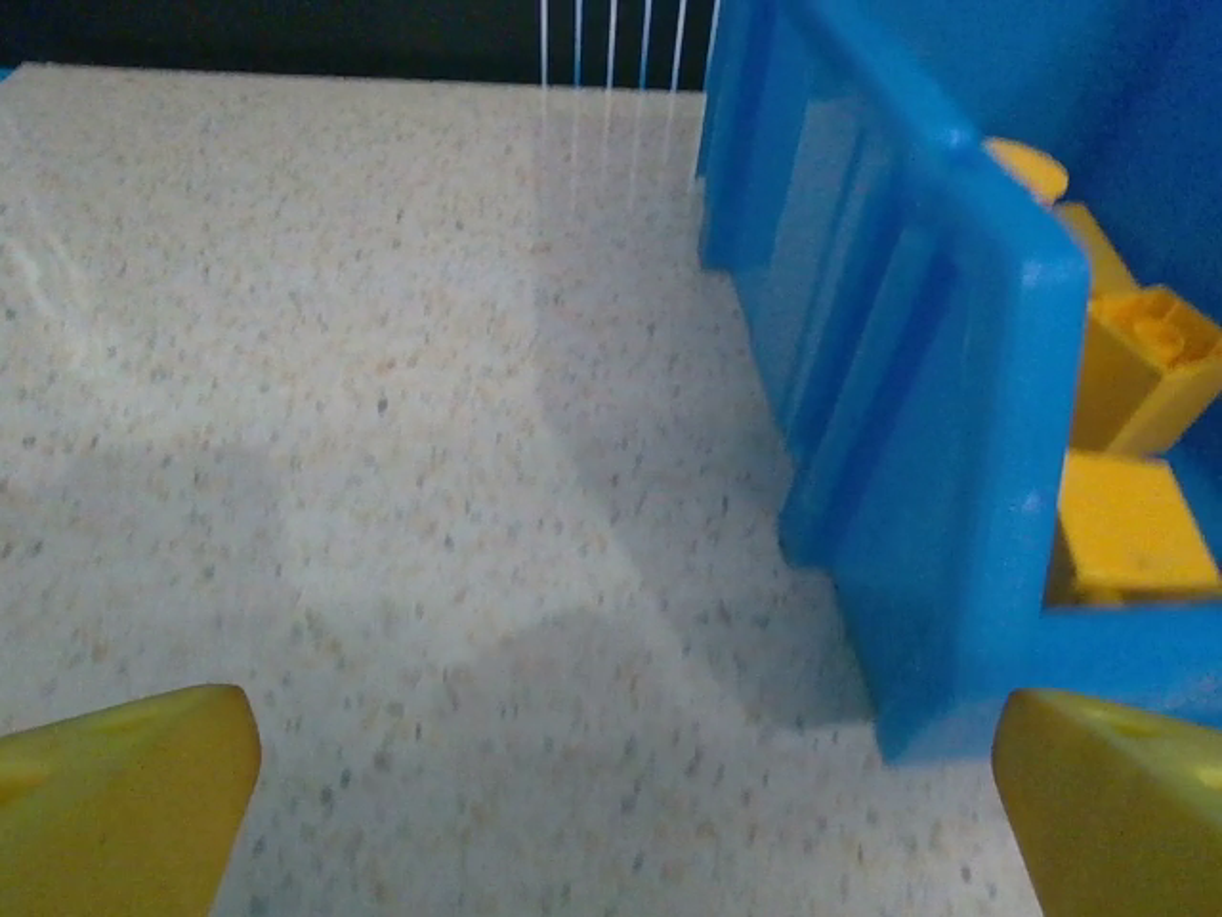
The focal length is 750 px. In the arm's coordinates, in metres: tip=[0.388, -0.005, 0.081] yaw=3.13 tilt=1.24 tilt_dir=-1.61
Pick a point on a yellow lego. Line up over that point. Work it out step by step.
Yellow lego: pixel (1131, 545)
Where the gripper would land: (592, 886)
Error right in the image ≈ 0.117 m
Error up in the image ≈ 0.062 m
Image right, in the arm's axes = (cos(yaw), sin(yaw)) = (cos(3.13), sin(3.13)) = (-1.000, 0.012)
Image up, in the arm's axes = (-sin(yaw), cos(yaw)) = (-0.012, -1.000)
Move = error right × image right + error up × image up = 0.117 × (-1.000, 0.012) + 0.062 × (-0.012, -1.000) = (-0.118, -0.061) m
Goal = tip + move = (0.388, -0.005) + (-0.118, -0.061) = (0.270, -0.066) m
Distance to move = √((-0.118)² + (-0.061)²) = 0.133 m
Lined up before the move (within 0.02 m)? 0.133 ≥ 0.02, so no
